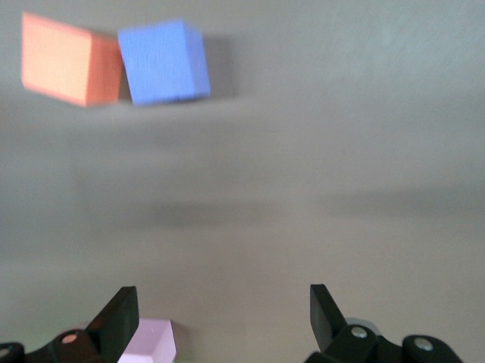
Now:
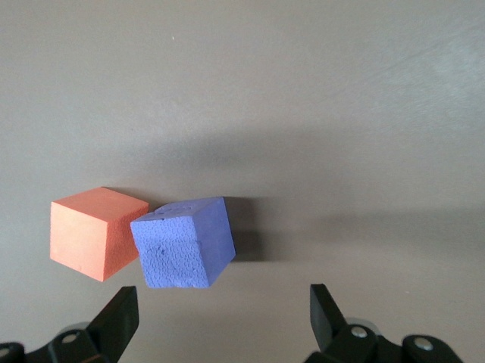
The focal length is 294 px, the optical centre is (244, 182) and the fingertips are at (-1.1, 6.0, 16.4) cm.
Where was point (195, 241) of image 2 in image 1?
[184, 49]
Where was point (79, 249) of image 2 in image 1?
[58, 68]
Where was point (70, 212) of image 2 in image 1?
[45, 28]
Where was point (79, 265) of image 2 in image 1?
[57, 88]
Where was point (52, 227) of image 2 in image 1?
[24, 44]
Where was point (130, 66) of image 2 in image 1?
out of view
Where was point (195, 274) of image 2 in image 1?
[183, 81]
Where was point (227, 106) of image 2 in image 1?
out of view
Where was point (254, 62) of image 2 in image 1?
out of view
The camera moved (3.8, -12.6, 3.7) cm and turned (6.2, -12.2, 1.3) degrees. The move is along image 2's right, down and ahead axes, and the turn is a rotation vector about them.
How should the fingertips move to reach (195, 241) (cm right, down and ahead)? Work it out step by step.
Match in image 1: (184, 49)
Lens distortion: small
Corrected for the turn = (184, 49) rotated by (-6.2, 12.2, -1.3) degrees = (246, 89)
Shift in y = 89 − 241 = -152 px
Pixels from centre = 89 − 182 = -93 px
Depth = (focal length × move down − pixels from centre × move ahead) / shift = (294 × (-12.6) − (-93) × 3.7) / (-152) = (-3704.4 − (-344.1)) / (-152) = -3360.3 / (-152) = 22.1 cm
Right of the camera = (x − centre x) × depth / focal length = (195 − 244) × 22.1 / 294 = -3.7 cm
Down from the camera = (y − centre y) × depth / focal length = (241 − 182) × 22.1 / 294 = 4.4 cm
Offset = (right, down, depth) − fingertips = (-3.7, 4.4, 22.1) − (-1.1, 6.0, 16.4) = (-2.6, -1.6, 5.7) cm
Between the fingers? no
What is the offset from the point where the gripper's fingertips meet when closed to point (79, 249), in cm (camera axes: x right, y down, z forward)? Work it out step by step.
Match in image 1: (58, 68)
Lens distortion: small
Corrected for the turn = (58, 68) rotated by (-6.2, 12.2, -1.3) degrees = (139, 116)
Shift in y = 116 − 249 = -133 px
Pixels from centre = 116 − 182 = -66 px
Depth = (focal length × move down − pixels from centre × move ahead) / shift = (294 × (-12.6) − (-66) × 3.7) / (-133) = (-3704.4 − (-244.2)) / (-133) = -3460.2 / (-133) = 26.0 cm
Right of the camera = (x − centre x) × depth / focal length = (79 − 244) × 26.0 / 294 = -14.6 cm
Down from the camera = (y − centre y) × depth / focal length = (249 − 182) × 26.0 / 294 = 5.9 cm
Offset = (right, down, depth) − fingertips = (-14.6, 5.9, 26.0) − (-1.1, 6.0, 16.4) = (-13.5, -0.1, 9.6) cm
Between the fingers? no
